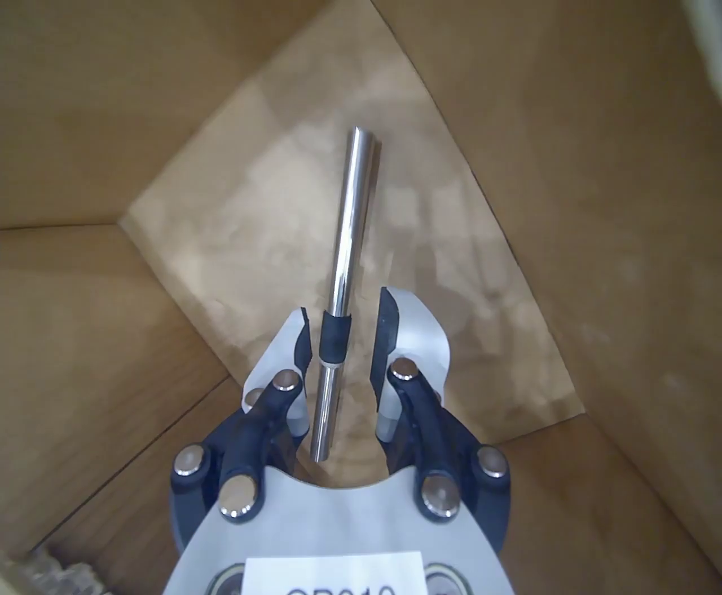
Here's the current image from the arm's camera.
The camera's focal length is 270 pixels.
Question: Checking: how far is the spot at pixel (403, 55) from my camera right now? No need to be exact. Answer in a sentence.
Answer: The spot at pixel (403, 55) is at a depth of 135 mm.

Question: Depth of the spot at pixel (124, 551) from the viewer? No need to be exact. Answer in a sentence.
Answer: The distance between the lens and the spot at pixel (124, 551) is 116 mm.

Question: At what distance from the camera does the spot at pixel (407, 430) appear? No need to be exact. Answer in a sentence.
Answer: The spot at pixel (407, 430) is at a depth of 75 mm.

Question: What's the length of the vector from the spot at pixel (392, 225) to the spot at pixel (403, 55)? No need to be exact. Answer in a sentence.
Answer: Measured in 3D, the distance from the spot at pixel (392, 225) to the spot at pixel (403, 55) is 89 mm.

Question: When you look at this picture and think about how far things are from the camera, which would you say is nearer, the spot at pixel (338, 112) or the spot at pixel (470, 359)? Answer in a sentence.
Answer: The nearer to the camera, of the spot at pixel (338, 112) and the spot at pixel (470, 359), is the spot at pixel (338, 112).

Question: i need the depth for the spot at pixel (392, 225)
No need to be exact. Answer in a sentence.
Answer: The spot at pixel (392, 225) sits 164 mm from the camera.

